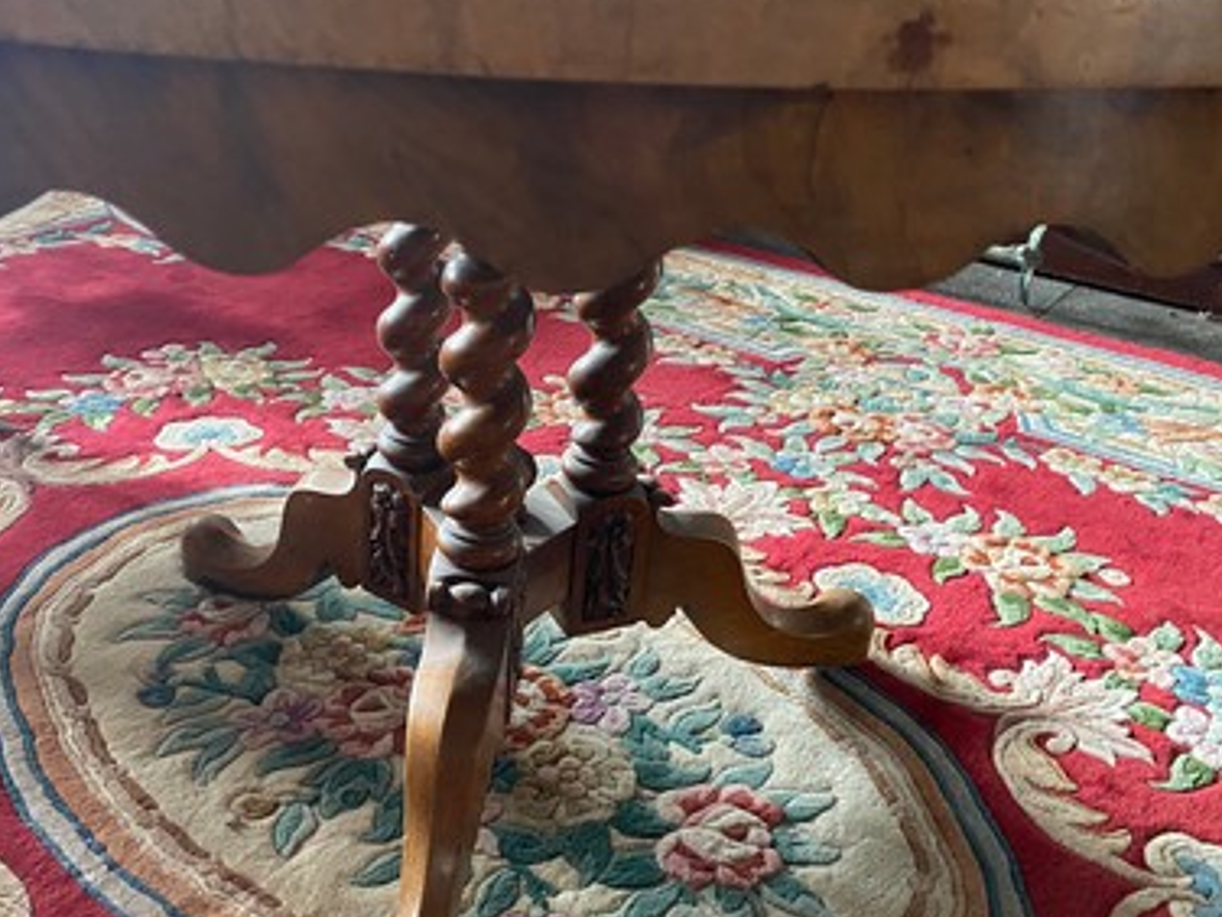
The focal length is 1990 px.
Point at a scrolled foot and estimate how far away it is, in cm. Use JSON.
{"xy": [736, 606], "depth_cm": 206.6}
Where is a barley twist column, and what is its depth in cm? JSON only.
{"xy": [485, 417], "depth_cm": 177.6}
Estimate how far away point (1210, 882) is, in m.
1.900
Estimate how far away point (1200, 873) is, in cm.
191.0
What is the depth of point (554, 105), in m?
1.280
